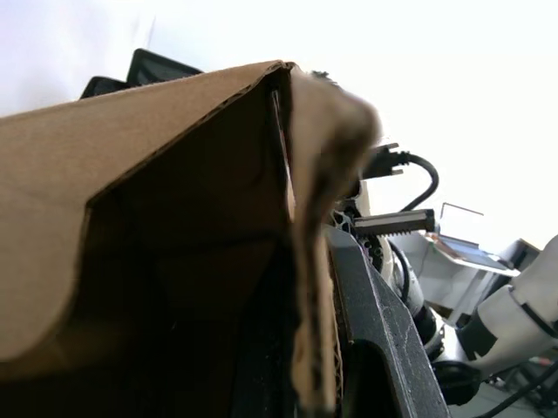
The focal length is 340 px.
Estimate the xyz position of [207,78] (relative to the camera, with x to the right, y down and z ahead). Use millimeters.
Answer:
(-13, -23, 62)

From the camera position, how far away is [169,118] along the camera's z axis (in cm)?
5.8

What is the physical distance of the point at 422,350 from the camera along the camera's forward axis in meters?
0.063

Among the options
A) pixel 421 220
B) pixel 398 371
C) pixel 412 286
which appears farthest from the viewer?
pixel 412 286

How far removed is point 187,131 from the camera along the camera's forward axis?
5.7cm

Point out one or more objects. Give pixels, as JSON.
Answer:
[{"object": "small cardboard box", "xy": [166, 252]}]

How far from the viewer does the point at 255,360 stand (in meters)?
0.060

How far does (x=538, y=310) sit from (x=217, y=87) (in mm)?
357

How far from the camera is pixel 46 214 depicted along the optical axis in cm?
6.4

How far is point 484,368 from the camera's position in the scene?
0.334m

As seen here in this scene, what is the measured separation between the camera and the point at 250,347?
62 mm

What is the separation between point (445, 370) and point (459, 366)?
0.014 metres

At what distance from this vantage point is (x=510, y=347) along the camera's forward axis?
0.317m

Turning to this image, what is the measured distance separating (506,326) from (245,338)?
13.64 inches

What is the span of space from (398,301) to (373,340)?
0.044 feet

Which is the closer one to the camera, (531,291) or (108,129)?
(108,129)

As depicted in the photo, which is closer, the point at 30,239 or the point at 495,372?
the point at 30,239

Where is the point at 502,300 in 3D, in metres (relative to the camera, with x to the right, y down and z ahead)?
(0.215, 0.090, 0.326)
